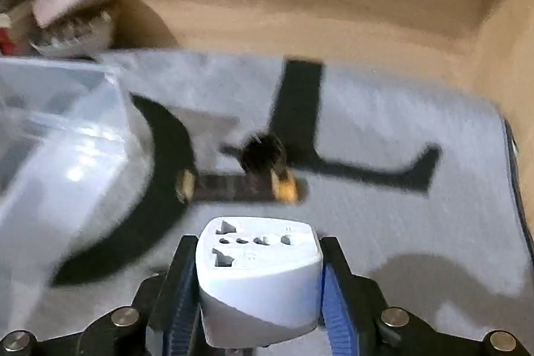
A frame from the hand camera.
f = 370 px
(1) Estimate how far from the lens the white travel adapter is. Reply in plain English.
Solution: I'd say 0.096 meters.
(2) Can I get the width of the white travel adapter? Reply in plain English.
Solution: About 0.035 meters across.
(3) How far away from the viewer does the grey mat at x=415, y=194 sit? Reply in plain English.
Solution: I'd say 0.254 meters.
